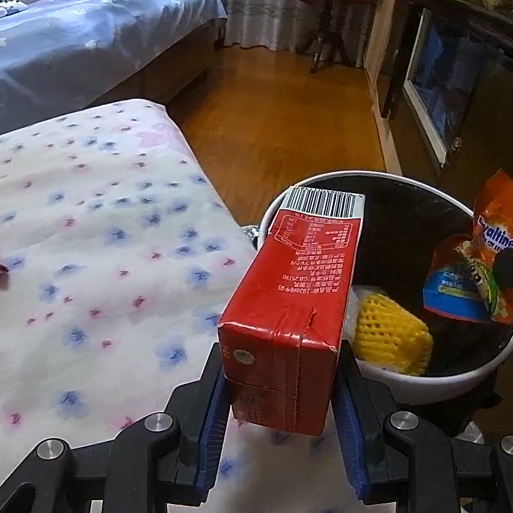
With the red drink carton at 280,324 as the destination, does the round trash bin at 410,216 travel closer to the camera or farther from the camera?
=> closer
Would the red drink carton at 280,324 be narrow enough to fit between fingers spread 1.8 cm apart?
=> No.
The bed cover at 43,62 stays put; if you carried the round trash bin at 410,216 there, would you move it right or left across the image?
=> left
With the bed cover at 43,62 as reference, answer right or left: where is the red drink carton at 280,324 in the image?
=> right
